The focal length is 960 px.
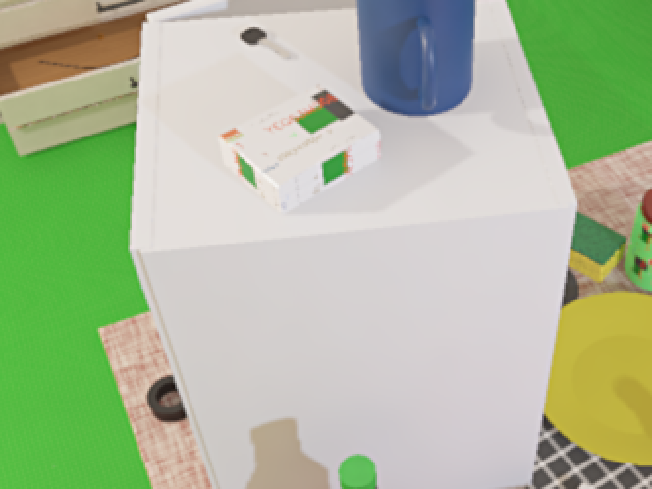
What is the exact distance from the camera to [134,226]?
69.4cm

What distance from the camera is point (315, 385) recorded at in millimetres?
807

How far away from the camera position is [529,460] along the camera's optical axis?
93.6cm

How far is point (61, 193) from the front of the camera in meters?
2.284

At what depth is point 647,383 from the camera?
1.048 m

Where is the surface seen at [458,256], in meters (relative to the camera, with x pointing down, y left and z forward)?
(0.008, -0.097, 0.705)

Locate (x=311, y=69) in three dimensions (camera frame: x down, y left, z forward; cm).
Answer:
(-14.3, 1.1, 80.4)

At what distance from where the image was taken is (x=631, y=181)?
1281 millimetres

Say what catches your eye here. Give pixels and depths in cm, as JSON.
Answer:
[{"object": "plate", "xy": [639, 380], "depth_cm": 105.3}, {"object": "sponge", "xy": [594, 248], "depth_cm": 115.2}]

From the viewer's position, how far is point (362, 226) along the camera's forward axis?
2.225ft

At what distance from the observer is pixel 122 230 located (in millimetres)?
2190
